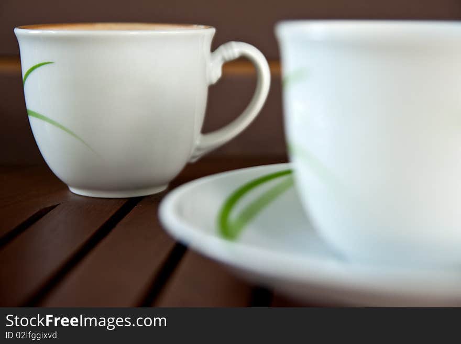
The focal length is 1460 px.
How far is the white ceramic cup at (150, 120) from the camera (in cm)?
61.7
